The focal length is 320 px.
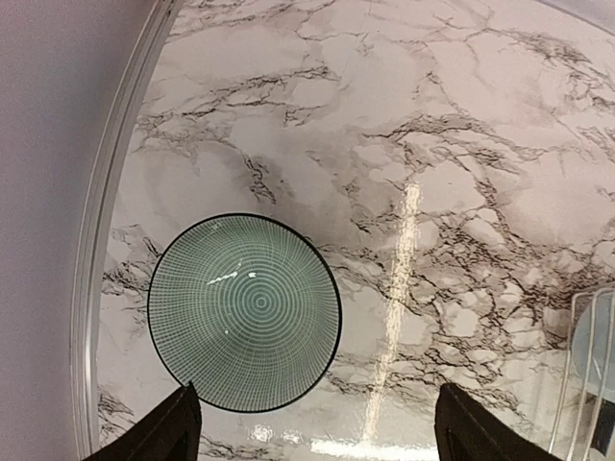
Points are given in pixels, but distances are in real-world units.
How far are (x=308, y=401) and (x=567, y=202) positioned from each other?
0.856ft

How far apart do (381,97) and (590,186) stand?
0.202m

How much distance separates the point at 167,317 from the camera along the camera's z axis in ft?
0.594

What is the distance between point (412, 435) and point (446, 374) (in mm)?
55

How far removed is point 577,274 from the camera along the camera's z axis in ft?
0.674

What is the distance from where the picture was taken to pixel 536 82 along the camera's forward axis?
0.731ft

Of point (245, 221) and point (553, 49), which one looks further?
point (553, 49)

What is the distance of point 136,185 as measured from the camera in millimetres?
243

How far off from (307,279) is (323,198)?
0.058 m

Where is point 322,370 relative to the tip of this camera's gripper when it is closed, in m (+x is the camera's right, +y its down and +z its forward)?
(0.004, 0.018, 0.071)

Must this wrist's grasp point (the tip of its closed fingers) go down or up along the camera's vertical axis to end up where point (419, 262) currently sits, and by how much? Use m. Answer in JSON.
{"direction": "up", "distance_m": 0.035}

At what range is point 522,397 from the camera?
7.89 inches

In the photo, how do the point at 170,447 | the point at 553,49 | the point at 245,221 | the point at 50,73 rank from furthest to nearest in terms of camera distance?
1. the point at 553,49
2. the point at 50,73
3. the point at 245,221
4. the point at 170,447

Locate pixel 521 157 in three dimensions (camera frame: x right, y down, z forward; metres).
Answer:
(0.166, -0.064, 0.219)

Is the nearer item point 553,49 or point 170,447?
point 170,447

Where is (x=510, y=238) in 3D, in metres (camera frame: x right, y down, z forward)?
(0.148, 0.001, 0.214)

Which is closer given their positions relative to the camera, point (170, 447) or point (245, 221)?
point (170, 447)

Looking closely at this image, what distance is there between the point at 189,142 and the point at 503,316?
279 millimetres

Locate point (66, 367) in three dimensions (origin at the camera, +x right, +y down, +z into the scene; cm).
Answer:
(-24.9, 13.2, 24.3)

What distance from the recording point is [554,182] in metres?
0.214

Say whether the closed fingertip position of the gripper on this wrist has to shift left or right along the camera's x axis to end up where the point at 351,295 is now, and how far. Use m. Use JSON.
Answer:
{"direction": "right", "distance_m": 0.025}

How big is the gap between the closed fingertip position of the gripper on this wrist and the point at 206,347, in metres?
0.128

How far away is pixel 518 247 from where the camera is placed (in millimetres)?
213

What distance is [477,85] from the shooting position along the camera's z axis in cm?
22.7

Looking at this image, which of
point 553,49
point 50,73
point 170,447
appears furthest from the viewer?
point 553,49

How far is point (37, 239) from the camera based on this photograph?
223 mm

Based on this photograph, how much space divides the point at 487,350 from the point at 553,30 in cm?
32.3
